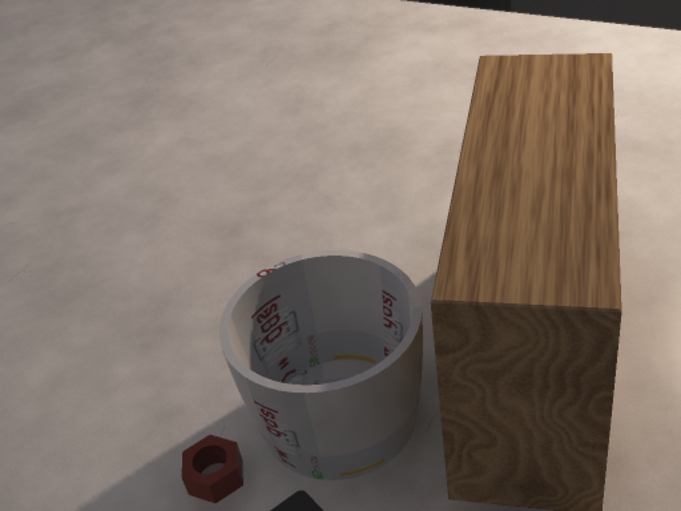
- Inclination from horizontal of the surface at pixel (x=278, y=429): 84 degrees
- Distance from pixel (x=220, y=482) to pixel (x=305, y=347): 8.4 cm
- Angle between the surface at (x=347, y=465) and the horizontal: 82 degrees
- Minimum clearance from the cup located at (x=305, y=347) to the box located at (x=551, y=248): 1.3 cm
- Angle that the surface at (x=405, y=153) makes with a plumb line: 90 degrees
